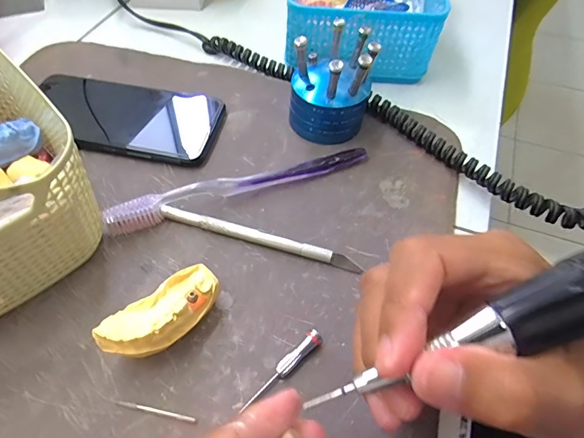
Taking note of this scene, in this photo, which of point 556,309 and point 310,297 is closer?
point 556,309

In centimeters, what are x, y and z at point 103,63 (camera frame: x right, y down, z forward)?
(-17.5, -14.4, 36.2)

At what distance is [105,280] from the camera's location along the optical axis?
0.780ft

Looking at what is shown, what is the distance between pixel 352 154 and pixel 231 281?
0.130 meters

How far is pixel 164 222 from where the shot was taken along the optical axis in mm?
263

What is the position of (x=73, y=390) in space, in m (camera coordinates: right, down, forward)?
(-0.113, 0.088, 0.201)

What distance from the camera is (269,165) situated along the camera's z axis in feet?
0.981

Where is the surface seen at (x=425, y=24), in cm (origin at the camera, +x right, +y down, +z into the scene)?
(10.4, -15.2, 32.6)

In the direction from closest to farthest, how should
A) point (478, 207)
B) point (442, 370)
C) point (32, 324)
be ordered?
point (442, 370) < point (32, 324) < point (478, 207)

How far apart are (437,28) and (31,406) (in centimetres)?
37.2

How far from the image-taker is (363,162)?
1.006 ft

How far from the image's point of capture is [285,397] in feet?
0.471

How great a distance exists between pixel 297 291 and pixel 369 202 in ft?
0.273

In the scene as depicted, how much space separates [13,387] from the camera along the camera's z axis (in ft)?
0.652

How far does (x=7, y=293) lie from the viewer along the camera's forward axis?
0.202m

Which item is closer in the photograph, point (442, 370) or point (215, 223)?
point (442, 370)

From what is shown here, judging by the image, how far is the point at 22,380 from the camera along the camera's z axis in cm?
20.1

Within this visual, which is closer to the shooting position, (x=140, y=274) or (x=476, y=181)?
(x=140, y=274)

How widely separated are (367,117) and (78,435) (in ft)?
0.951

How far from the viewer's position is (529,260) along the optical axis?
16.0cm

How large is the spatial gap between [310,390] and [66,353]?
13.2cm

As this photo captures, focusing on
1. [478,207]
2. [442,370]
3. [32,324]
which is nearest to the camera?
[442,370]
